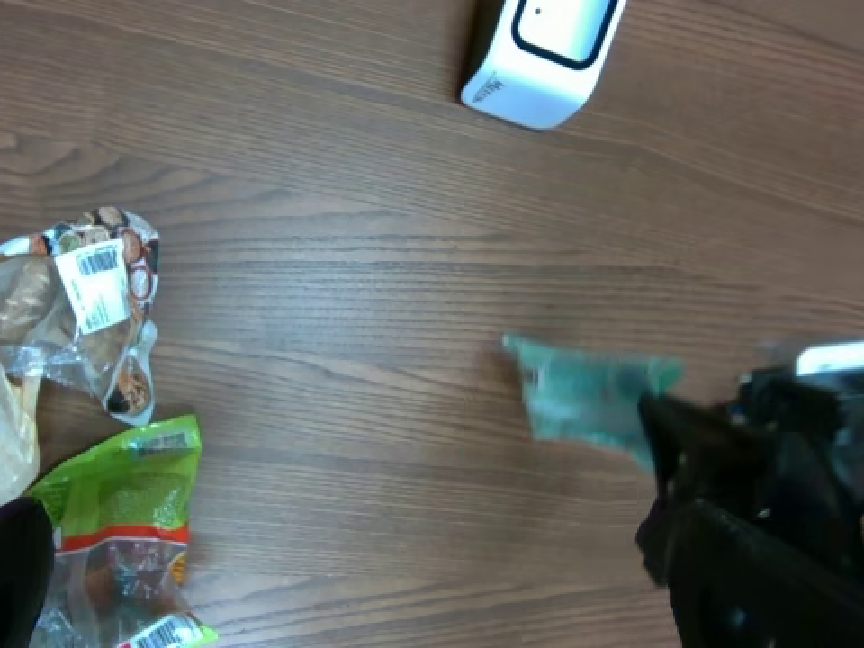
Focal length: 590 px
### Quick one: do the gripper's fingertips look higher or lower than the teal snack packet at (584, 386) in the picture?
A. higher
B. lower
B.

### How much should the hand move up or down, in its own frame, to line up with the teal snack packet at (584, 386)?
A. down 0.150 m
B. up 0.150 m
A.

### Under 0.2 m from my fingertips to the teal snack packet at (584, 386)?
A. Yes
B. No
B.

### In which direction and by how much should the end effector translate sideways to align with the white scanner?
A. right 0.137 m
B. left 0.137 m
A.

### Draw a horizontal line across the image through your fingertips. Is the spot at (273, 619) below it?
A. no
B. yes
B.

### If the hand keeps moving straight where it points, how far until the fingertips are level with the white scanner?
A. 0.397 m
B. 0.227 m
A.

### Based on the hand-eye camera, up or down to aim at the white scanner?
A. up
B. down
A.

